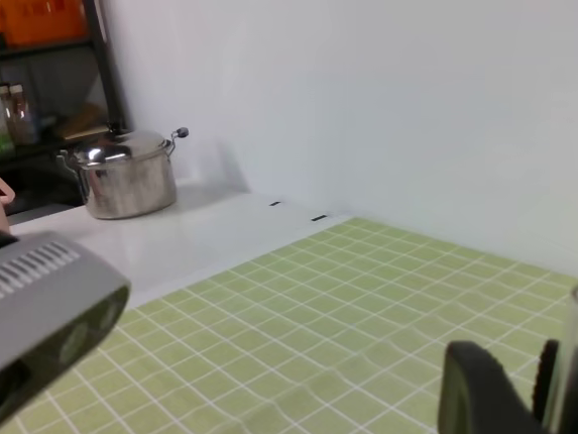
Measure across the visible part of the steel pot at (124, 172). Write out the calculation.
Actual size ~ 18.2 cm
Edges: (127, 134), (131, 216)
Size in pixels = sqrt((131 - 127)**2 + (216 - 134)**2) = 82 px
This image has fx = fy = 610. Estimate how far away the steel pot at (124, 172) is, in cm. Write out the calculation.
Depth = focal length * actual size / size in pixels = 610 * 18.2 / 82 = 135.4 cm
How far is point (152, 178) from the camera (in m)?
1.31
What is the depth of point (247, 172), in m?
1.33
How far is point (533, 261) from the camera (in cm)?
83.1
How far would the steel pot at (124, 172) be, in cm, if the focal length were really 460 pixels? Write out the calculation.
Depth = focal length * actual size / size in pixels = 460 * 18.2 / 82 = 102.1 cm
